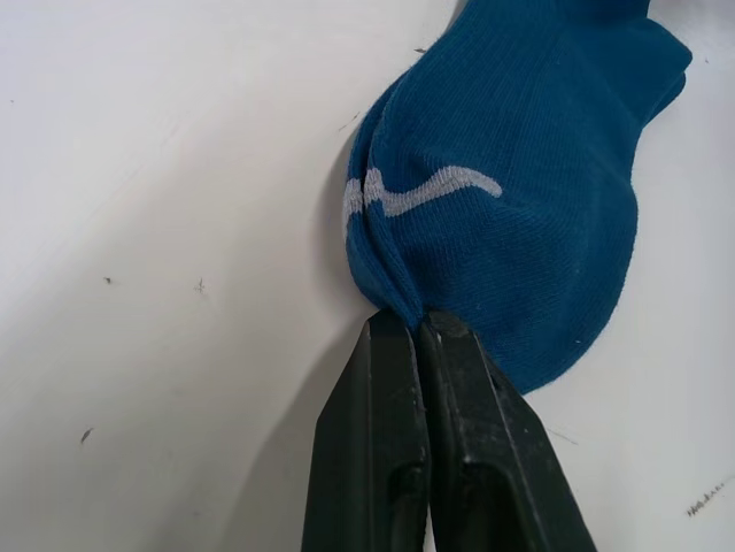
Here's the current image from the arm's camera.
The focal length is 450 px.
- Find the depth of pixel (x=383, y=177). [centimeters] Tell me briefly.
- The estimated depth of pixel (x=383, y=177) from the camera is 10.3 centimeters.
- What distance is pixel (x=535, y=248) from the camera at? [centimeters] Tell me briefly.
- The camera sees pixel (x=535, y=248) at a depth of 10.6 centimeters.
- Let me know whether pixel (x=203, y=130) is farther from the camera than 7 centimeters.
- Yes
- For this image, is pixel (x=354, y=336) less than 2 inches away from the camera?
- No
